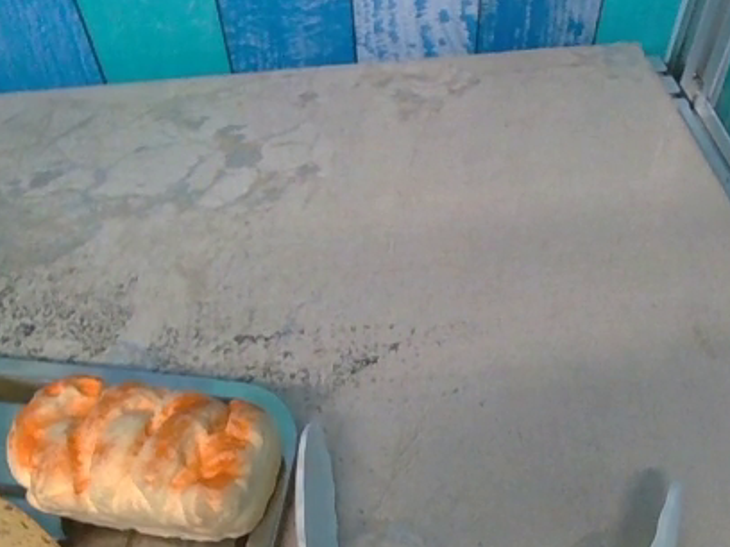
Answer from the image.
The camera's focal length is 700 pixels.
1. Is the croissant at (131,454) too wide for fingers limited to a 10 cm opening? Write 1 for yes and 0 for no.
0
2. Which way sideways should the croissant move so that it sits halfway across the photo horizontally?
right
